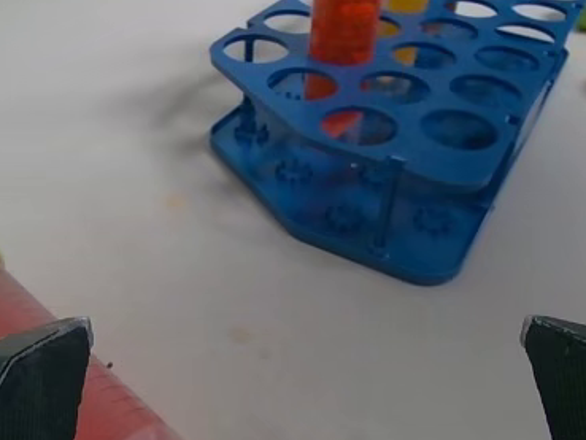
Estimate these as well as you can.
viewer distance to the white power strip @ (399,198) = Not in view
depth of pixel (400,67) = 26.9 centimeters
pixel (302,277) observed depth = 22.6 centimeters
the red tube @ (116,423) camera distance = 14.5 centimeters
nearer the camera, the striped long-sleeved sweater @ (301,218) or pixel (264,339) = Striped long-sleeved sweater not visible
